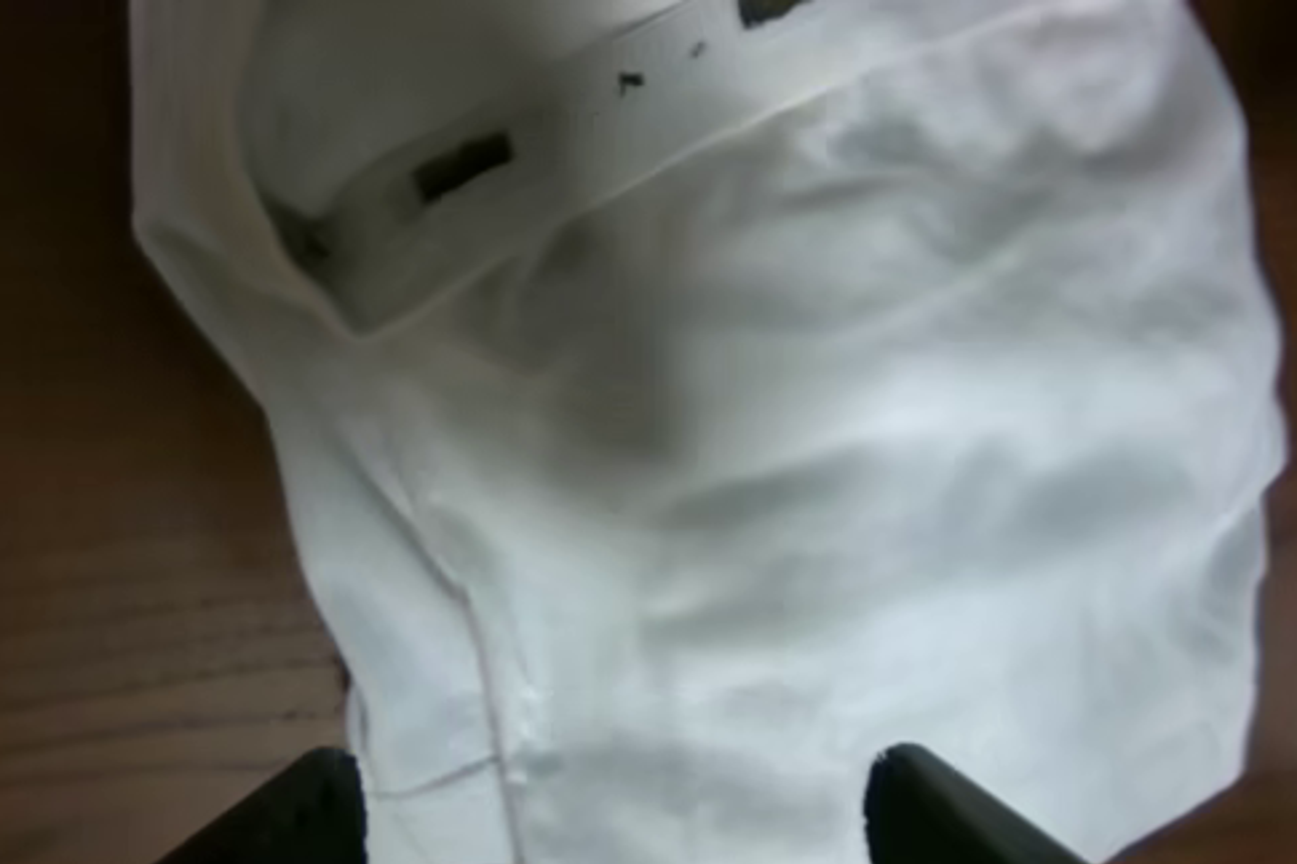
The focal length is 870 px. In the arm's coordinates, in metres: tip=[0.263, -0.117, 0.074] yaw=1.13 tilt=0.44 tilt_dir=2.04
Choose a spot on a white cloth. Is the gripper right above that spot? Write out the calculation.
White cloth: at (608, 506)
Spot straight below the gripper: (508, 619)
Gap right in the image ≈ 0.019 m
Gap up in the image ≈ 0.021 m
Image right, in the arm's axes = (cos(yaw), sin(yaw)) = (cos(1.13), sin(1.13)) = (0.427, 0.904)
Image up, in the arm's axes = (-sin(yaw), cos(yaw)) = (-0.904, 0.427)
Move = gap right · image right + gap up · image up = 0.019 · (0.427, 0.904) + 0.021 · (-0.904, 0.427) = (-0.011, 0.026) m
Target = tip + move = (0.263, -0.117) + (-0.011, 0.026) = (0.252, -0.091) m
Length of the move = √((-0.011)² + 0.026²) = 0.028 m
Lined up (within 0.02 m)? 0.028 ≥ 0.02, so no
